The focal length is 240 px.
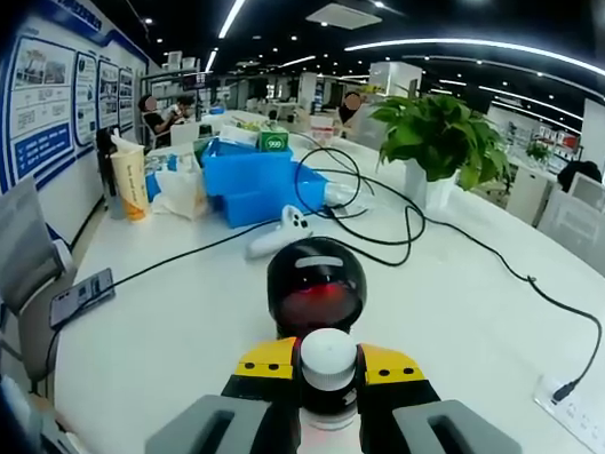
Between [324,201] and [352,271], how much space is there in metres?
0.385

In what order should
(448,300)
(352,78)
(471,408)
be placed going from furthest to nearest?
(352,78) → (448,300) → (471,408)

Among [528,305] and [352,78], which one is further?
[352,78]

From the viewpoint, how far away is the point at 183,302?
0.308 m

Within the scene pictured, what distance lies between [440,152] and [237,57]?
253.13 inches

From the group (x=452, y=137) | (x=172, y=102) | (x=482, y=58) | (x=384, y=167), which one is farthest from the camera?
(x=172, y=102)

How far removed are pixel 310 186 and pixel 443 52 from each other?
16.247ft

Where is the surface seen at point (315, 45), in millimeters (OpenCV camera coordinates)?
(119, -4061, 4301)

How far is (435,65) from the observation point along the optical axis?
12.693 feet

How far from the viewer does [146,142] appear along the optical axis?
3013 millimetres

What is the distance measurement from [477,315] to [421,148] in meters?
0.375

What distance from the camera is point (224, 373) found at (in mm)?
223

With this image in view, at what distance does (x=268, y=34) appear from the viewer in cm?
394.0

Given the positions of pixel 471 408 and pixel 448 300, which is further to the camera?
pixel 448 300

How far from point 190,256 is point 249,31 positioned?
17.847ft

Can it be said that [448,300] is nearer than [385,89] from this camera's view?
Yes

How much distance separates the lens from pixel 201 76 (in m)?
3.828

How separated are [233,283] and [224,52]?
653.3 centimetres

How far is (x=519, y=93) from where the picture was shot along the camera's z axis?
9.391 feet

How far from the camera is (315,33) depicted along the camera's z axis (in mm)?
3760

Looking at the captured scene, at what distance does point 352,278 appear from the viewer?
0.611ft

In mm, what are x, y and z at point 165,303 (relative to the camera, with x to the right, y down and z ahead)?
(-205, 110, 302)

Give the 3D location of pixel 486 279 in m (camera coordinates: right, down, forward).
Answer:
(0.332, 0.099, 0.341)
